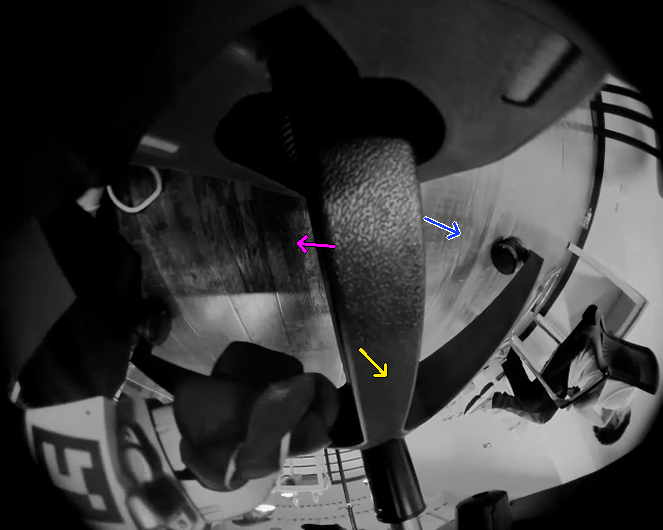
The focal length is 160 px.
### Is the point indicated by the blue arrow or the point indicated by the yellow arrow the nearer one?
the point indicated by the yellow arrow

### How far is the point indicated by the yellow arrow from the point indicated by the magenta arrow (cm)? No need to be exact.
approximately 14 centimeters

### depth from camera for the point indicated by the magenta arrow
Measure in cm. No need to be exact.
approximately 16 centimeters

